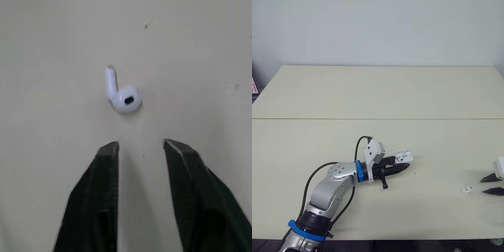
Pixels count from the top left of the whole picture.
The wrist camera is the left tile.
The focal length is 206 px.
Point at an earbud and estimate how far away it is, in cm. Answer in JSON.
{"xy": [123, 94], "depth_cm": 12.3}
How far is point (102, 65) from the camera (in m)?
0.129
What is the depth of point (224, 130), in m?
0.127
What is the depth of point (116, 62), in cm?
12.9
